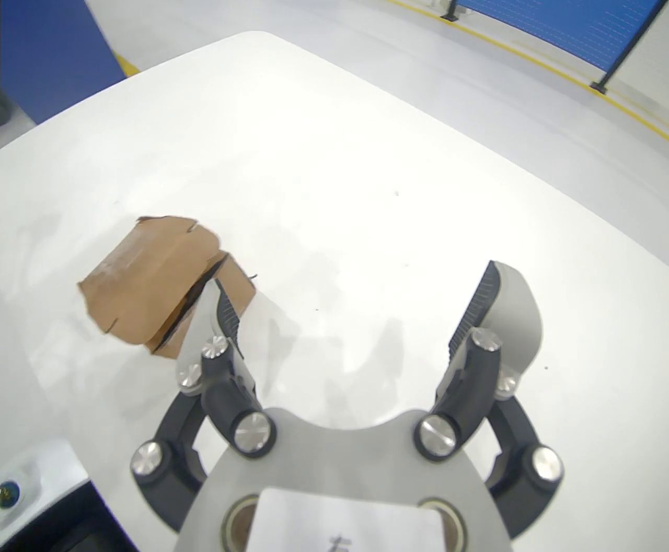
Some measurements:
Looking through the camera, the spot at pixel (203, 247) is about 156 mm away.
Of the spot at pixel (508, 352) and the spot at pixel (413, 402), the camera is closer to the spot at pixel (508, 352).
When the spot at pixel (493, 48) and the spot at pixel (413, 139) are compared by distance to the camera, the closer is the spot at pixel (413, 139).
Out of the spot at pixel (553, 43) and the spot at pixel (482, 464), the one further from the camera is the spot at pixel (553, 43).
